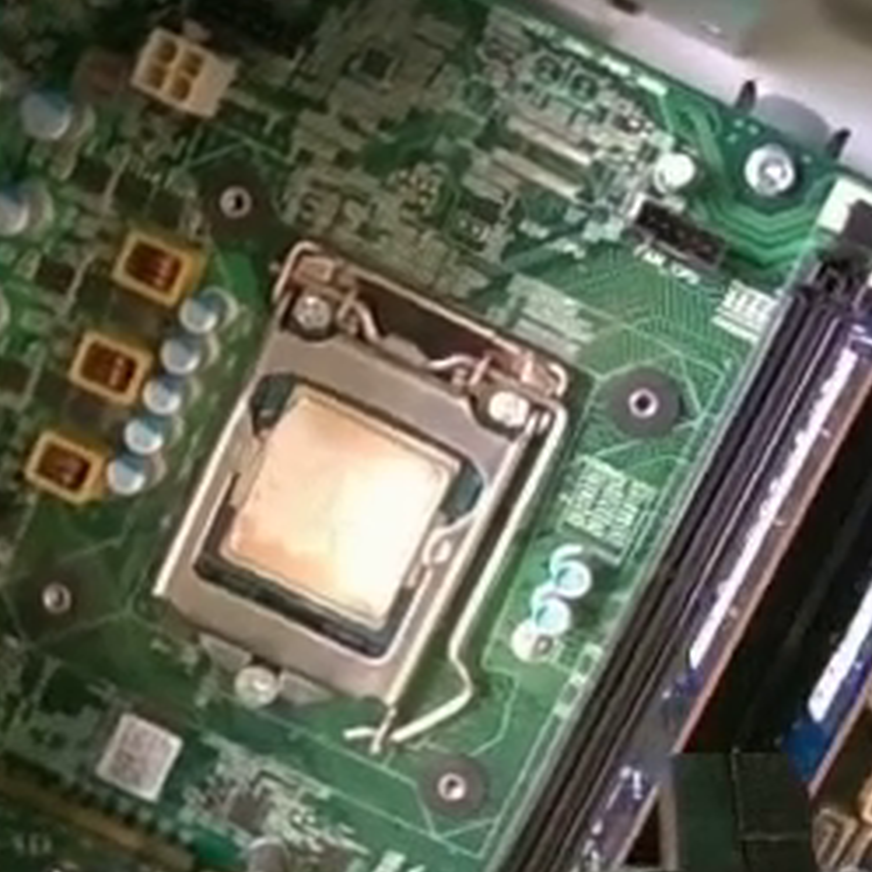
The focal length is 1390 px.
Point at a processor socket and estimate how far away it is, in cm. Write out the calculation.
Position in the image: (383, 460)
Endpoints: (293, 670), (441, 307)
Size in the image = √((441 - 293)² + (670 - 307)²) = 392 px
Real size ≈ 6.6 cm
Depth = focal length · real size / size in the image = 1390 · 6.6 / 392 = 23.4 cm
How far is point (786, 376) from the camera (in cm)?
22.6
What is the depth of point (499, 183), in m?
0.23
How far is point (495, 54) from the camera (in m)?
0.22
